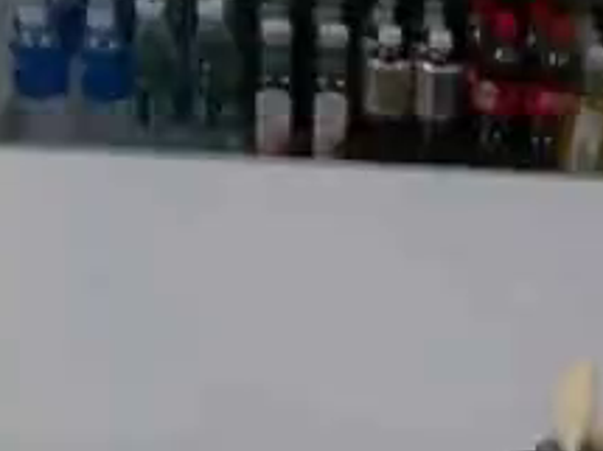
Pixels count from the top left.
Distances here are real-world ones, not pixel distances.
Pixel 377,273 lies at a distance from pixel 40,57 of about 0.967 m.
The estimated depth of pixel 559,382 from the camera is 0.345 m.
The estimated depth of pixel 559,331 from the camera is 0.372 m.
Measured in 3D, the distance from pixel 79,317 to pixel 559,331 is 0.187 m.
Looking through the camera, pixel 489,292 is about 0.394 m away.
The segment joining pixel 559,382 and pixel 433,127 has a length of 0.958 m.
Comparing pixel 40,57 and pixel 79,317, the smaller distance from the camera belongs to pixel 79,317.
